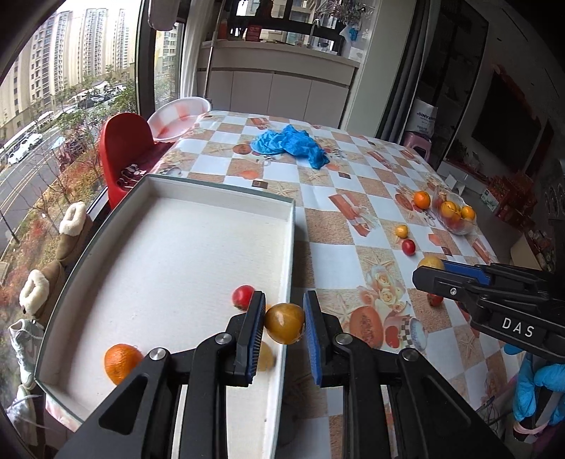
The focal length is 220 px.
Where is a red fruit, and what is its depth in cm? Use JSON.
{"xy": [243, 296], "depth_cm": 17.9}
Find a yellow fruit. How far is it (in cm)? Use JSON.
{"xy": [266, 357], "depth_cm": 15.0}
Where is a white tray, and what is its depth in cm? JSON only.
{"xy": [177, 254], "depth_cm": 21.5}
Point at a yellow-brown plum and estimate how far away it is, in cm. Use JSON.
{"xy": [284, 323], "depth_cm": 10.2}
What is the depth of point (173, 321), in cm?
16.7
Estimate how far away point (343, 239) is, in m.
0.284
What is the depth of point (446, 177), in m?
2.010
